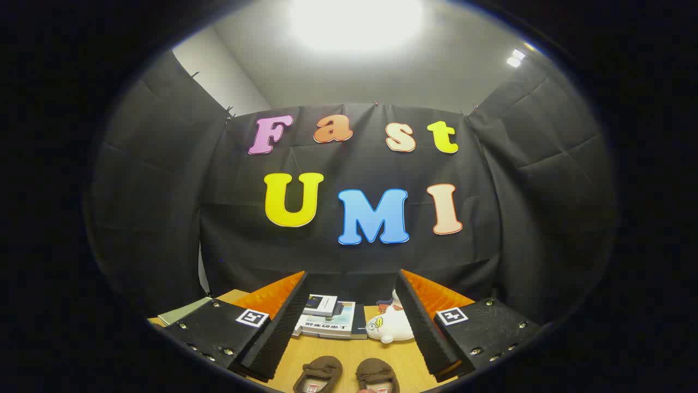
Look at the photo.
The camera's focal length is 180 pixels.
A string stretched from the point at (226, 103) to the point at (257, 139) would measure 46.1 inches.
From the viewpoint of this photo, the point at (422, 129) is 40.6 inches away.
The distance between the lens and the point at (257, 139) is 38.4 inches.
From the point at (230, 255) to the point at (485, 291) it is 58.9 inches.
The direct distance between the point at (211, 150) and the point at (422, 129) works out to 56.5 inches.
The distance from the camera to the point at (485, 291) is 27.5 inches.
